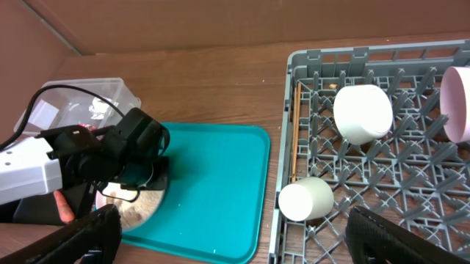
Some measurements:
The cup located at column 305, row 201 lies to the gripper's right.
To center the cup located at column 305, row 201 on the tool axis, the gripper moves 0.112 meters right and 0.181 meters down.
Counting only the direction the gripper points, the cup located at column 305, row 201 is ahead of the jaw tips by 0.219 meters.
